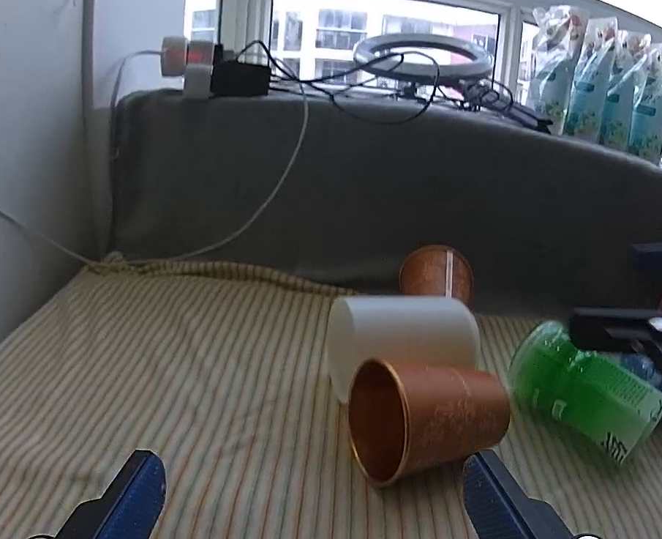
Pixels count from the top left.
Operator: Tell me the distance from the viewpoint to the striped mat at 45,434.
[a] 53 cm [b] 5 cm [c] 24 cm [d] 11 cm
Robot: [c]
Operator: Which of these two is further from the camera: pixel 114,305, pixel 527,481?
[a] pixel 114,305 [b] pixel 527,481
Robot: [a]
Operator: What's the z-distance of pixel 605,32 from the camera?
[a] 54 cm [b] 86 cm
Robot: [a]
Operator: Which has more distance from the camera: pixel 355,470 or pixel 658,227?
[a] pixel 658,227 [b] pixel 355,470
Robot: [a]
Operator: please estimate depth for pixel 548,444
[a] 28 cm [b] 52 cm [c] 96 cm [d] 176 cm
Robot: [a]
Operator: Give me the depth of pixel 582,477.
[a] 25 cm [b] 77 cm [c] 53 cm [d] 37 cm
Robot: [a]
